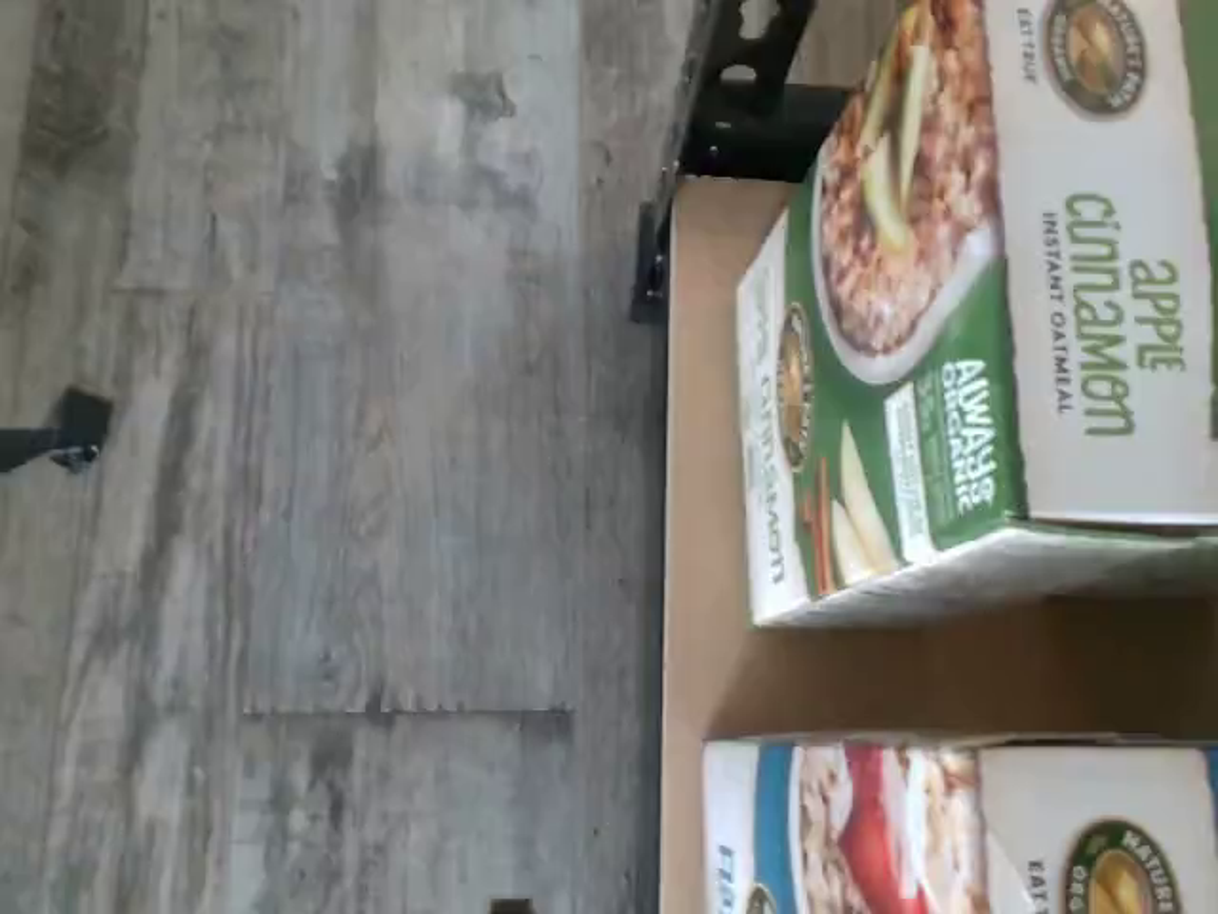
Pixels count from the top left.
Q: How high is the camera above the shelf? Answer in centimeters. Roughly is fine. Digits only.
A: 40
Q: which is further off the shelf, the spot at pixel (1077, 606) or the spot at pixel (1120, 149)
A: spot at pixel (1120, 149)
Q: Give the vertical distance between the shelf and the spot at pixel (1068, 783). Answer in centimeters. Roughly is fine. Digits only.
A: 21
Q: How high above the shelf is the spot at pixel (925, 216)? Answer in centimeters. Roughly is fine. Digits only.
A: 18
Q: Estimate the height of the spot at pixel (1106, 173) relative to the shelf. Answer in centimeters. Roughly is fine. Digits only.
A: 20
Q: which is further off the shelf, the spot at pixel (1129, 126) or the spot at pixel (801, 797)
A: spot at pixel (1129, 126)
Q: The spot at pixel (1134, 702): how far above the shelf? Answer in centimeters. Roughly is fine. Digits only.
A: 0
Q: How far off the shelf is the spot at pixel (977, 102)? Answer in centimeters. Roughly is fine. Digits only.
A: 20
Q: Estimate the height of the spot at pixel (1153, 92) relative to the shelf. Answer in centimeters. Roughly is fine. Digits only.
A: 20
